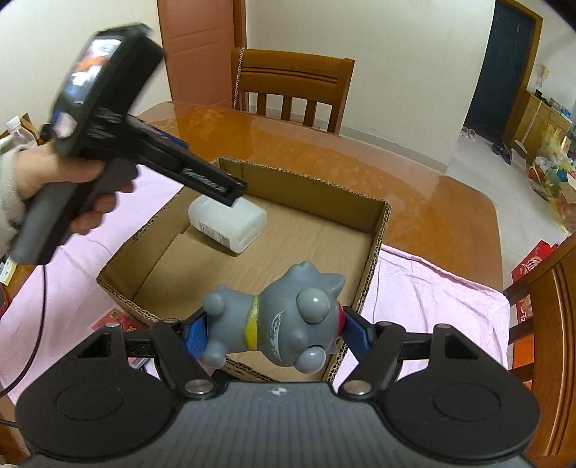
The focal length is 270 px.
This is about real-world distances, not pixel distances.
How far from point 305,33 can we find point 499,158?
238.1 cm

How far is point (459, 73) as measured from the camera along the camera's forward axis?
117.6cm

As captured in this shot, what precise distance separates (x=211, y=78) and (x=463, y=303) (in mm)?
2059

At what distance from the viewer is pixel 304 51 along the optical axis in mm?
1595

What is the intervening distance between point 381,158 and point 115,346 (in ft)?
1.794

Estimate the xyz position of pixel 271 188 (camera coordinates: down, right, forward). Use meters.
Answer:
(-0.083, -0.013, 0.373)

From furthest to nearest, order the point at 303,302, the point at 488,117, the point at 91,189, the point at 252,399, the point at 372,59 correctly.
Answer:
the point at 488,117 > the point at 372,59 > the point at 91,189 > the point at 303,302 > the point at 252,399

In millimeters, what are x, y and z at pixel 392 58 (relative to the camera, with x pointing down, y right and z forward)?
(-1266, 754, 1349)

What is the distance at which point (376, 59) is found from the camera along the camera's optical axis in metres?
1.414

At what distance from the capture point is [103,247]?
1.150 ft

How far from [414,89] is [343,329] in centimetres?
195.9

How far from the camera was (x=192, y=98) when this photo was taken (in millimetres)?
1595

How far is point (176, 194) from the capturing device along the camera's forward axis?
317mm

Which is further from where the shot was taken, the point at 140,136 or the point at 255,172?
the point at 255,172

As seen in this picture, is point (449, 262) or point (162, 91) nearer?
point (449, 262)

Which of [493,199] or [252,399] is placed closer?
[252,399]

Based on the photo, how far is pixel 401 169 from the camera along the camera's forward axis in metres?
0.479

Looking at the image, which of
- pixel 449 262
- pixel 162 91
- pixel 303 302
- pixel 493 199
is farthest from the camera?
pixel 493 199

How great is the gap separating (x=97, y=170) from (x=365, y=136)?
7.041 feet

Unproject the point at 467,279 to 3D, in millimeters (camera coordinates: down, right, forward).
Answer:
(47, 278, 325)

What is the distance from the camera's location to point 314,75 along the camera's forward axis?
2.185 feet

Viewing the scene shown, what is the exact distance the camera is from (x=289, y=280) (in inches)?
4.63

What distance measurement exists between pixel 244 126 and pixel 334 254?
397 mm
